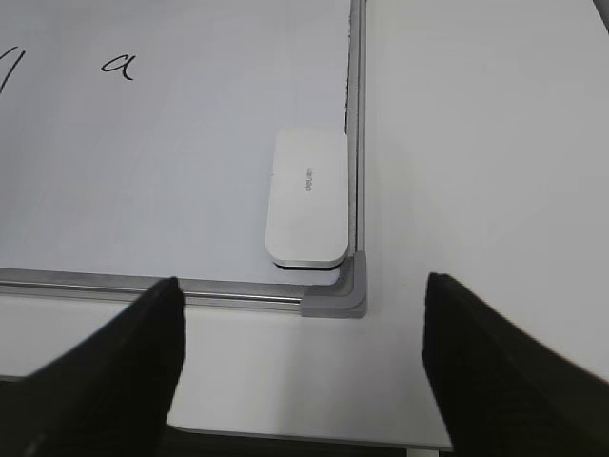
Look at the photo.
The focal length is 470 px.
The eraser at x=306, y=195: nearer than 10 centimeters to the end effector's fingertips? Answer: no
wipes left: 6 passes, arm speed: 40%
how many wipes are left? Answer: 6 passes
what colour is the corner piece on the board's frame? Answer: grey
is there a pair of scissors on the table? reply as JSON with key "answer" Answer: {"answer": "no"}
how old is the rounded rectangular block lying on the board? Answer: Can't tell its age from a photo.
